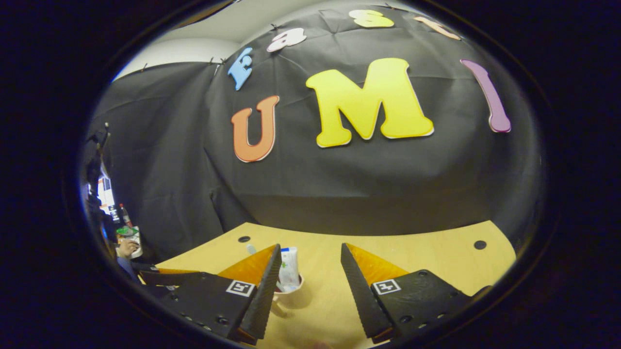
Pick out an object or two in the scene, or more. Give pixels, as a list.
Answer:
- monitor [104, 192]
- cup [291, 293]

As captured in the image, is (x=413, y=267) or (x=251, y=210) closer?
(x=413, y=267)

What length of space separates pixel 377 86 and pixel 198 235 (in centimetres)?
126.2

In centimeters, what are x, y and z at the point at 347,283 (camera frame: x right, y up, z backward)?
(7.9, -26.1, -26.5)

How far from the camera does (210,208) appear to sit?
2.720 feet

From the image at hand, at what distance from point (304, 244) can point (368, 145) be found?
395 mm

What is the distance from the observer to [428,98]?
0.285 metres

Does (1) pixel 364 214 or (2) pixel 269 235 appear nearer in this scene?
(1) pixel 364 214

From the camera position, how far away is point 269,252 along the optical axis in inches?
4.91

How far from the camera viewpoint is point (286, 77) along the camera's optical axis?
51.5cm

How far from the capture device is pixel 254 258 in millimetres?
111

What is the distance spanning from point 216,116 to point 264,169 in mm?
563

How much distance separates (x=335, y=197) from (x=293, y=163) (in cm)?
19.7

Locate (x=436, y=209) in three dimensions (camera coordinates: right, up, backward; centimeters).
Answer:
(35.9, -9.8, -33.4)

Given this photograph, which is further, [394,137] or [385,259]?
[394,137]

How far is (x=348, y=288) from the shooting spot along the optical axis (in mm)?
248

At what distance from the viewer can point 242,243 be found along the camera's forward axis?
488mm

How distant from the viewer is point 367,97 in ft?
1.249
